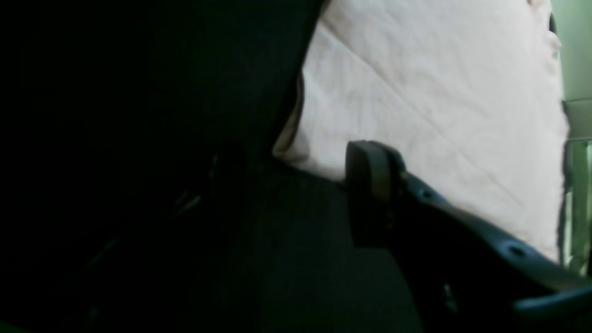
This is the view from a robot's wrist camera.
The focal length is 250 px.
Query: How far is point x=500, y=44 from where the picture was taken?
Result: Around 30.3 cm.
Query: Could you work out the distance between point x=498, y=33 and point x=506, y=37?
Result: Around 2.4 cm.
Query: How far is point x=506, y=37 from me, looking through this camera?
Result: Around 31.3 cm.
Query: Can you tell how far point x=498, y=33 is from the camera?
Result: Around 30.0 cm.
